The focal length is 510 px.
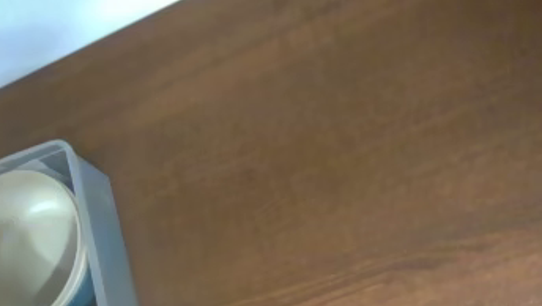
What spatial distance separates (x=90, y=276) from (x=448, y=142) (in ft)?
1.277

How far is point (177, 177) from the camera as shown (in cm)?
59.2

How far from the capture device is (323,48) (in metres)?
0.598

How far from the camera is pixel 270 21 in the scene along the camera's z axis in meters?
0.628

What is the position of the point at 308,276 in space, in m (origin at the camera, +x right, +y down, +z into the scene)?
(0.037, 0.127, 0.520)

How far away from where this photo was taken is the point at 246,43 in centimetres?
62.6

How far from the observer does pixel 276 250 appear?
53.6cm

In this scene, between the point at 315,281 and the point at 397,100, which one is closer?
the point at 315,281

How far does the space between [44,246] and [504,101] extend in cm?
52.3

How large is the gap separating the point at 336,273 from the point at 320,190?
8.9cm

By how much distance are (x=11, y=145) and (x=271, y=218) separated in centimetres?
37.4

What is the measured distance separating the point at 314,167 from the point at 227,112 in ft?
0.411

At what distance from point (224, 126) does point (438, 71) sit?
0.243m

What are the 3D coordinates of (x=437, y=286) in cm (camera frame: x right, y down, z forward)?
(15.8, 12.7, 48.8)

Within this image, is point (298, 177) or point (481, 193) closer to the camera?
point (481, 193)

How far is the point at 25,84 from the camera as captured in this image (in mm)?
693

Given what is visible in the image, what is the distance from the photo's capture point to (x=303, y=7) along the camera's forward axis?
2.043 ft

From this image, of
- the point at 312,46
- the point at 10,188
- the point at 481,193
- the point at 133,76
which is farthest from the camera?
the point at 133,76

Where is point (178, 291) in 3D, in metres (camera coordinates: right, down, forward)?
(-0.101, 0.151, 0.548)

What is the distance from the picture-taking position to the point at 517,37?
548 mm

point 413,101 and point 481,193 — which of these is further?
point 413,101

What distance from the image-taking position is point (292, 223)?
54.2 cm

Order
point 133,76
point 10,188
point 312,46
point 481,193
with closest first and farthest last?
point 481,193 < point 10,188 < point 312,46 < point 133,76
